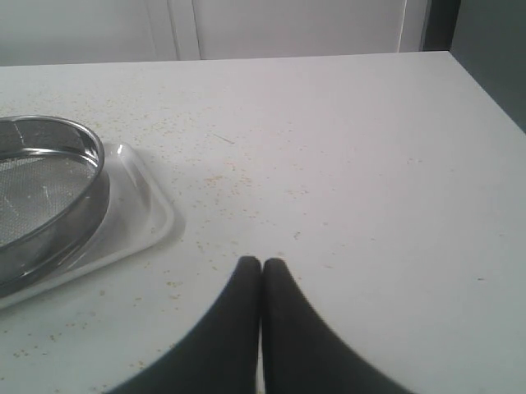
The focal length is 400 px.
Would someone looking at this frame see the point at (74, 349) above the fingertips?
No.

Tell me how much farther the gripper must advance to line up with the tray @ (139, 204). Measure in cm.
26.1 cm.

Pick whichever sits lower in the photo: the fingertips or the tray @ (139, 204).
The fingertips.

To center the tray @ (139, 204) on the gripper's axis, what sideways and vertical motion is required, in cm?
Left: 11.5 cm, down: 8.7 cm.

